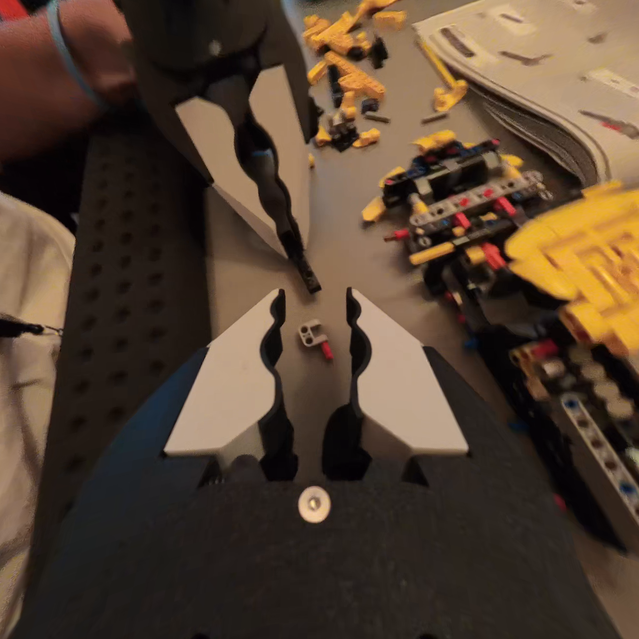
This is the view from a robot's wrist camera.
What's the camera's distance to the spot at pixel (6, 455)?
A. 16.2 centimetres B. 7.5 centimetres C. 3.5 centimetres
A

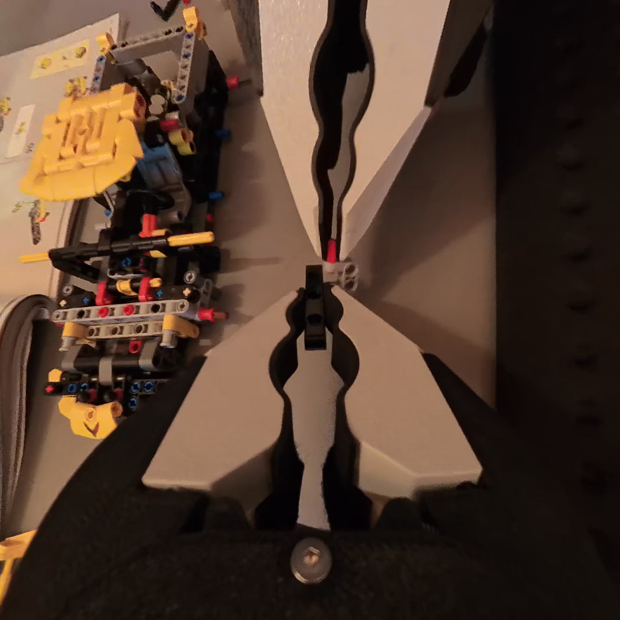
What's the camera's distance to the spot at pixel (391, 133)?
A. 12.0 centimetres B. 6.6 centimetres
A

